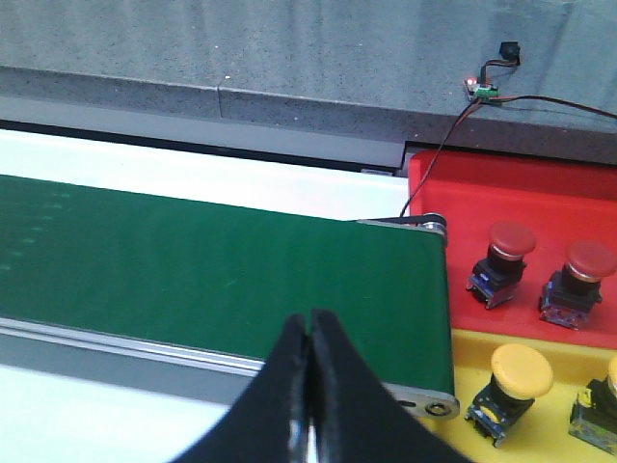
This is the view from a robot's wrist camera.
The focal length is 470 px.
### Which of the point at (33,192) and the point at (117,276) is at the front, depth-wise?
the point at (117,276)

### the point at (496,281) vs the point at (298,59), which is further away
the point at (298,59)

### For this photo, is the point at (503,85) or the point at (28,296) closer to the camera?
the point at (28,296)

